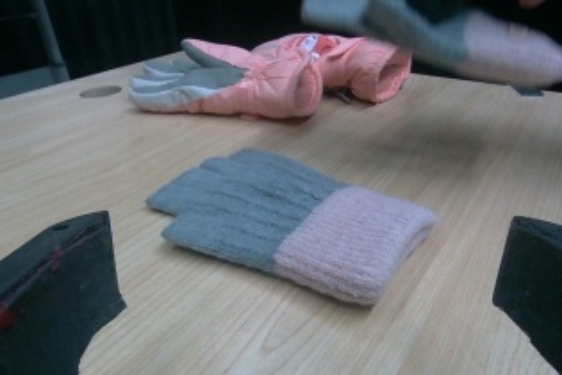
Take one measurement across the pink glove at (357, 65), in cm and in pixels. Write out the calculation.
True size ≈ 14.9 cm
Edge pixels: (278, 39), (403, 81)
Size in pixels = √((403 − 278)² + (81 − 39)²) = 132 px
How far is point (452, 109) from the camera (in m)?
0.38
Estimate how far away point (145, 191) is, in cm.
26.3
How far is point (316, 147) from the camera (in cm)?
31.3
